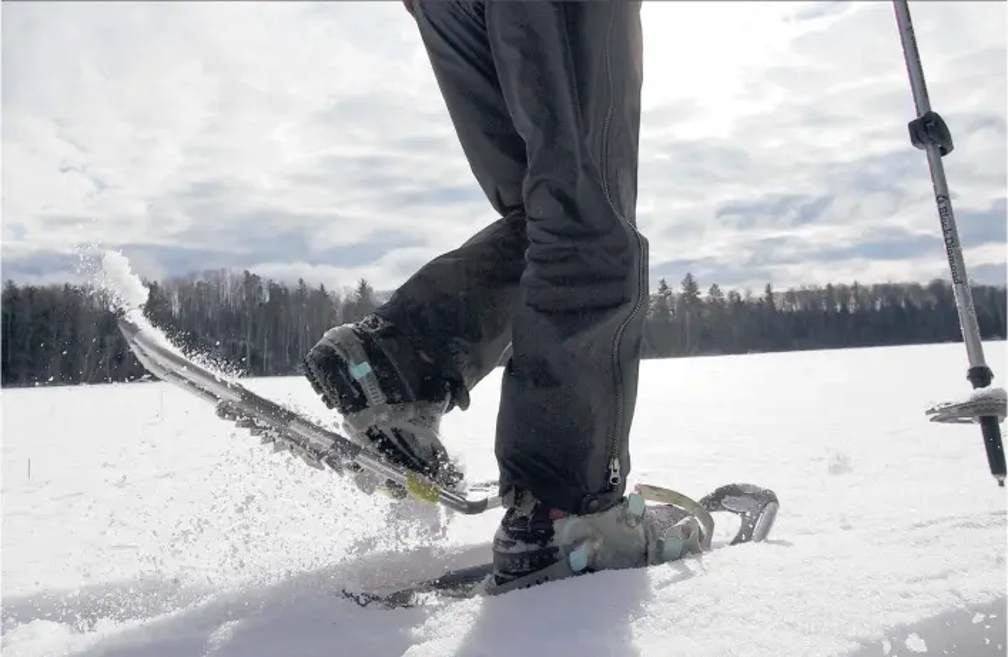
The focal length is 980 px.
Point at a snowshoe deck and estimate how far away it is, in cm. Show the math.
Position in the image: (475, 577)
Edge pixels: (351, 599), (774, 496)
Size in the image = sqrt((774 - 351)^2 + (599 - 496)^2) = 435 px
Physical size ≈ 61.0 cm
Distance from the camera = focal length * physical size / size in the image = 980 * 61.0 / 435 = 137.4 cm
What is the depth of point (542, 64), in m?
1.164
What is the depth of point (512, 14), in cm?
117.5
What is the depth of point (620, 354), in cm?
120.5
